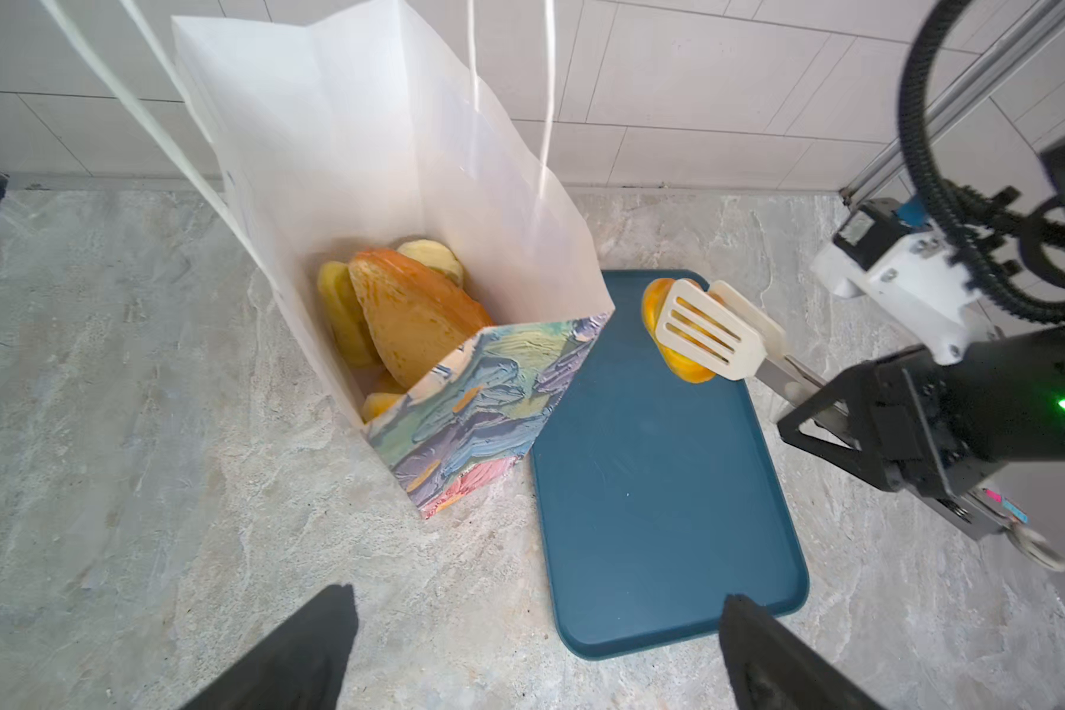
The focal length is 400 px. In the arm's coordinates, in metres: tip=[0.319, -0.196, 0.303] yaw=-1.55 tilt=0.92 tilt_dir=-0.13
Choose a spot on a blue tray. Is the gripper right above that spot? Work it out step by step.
Blue tray: at (655, 491)
Where the gripper would land: (472, 588)
Gap right in the picture ≈ 0.183 m
Gap up in the picture ≈ 0.081 m
Picture right, in the arm's axes = (cos(yaw), sin(yaw)) = (cos(-1.55), sin(-1.55)) = (0.021, -1.000)
Picture up, in the arm's axes = (-sin(yaw), cos(yaw)) = (1.000, 0.021)
Move = gap right * picture right + gap up * picture up = 0.183 * (0.021, -1.000) + 0.081 * (1.000, 0.021) = (0.085, -0.181) m
New position = tip + move = (0.319, -0.196) + (0.085, -0.181) = (0.404, -0.377) m
Distance to move = sqrt(0.085^2 + (-0.181)^2) = 0.200 m
Lined up (within 0.02 m)? 0.200 >= 0.02, so no
